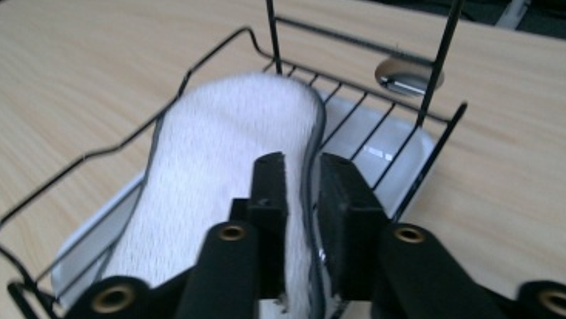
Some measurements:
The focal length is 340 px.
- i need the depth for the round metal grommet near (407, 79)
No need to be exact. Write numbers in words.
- Ten inches.
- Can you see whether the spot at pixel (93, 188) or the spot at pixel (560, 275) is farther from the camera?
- The spot at pixel (93, 188).
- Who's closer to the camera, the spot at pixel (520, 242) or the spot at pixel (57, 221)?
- The spot at pixel (520, 242).
